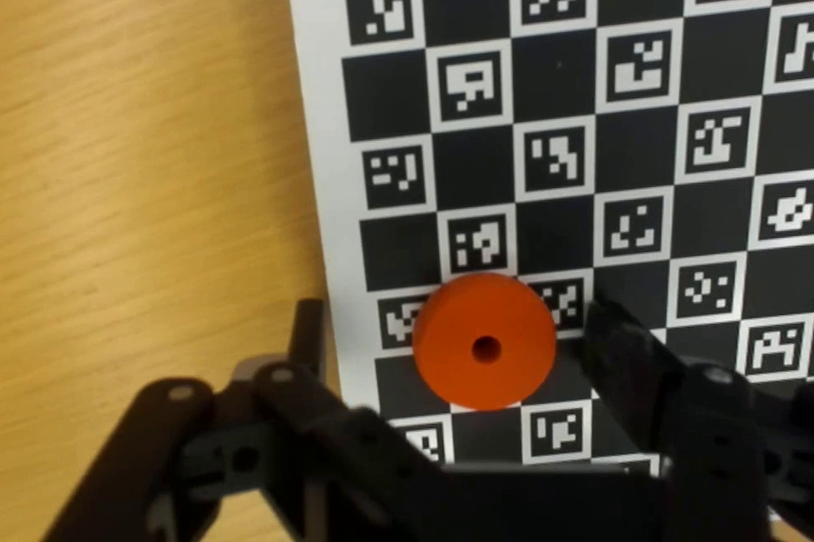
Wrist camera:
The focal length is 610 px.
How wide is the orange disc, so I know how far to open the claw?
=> 0.036 m
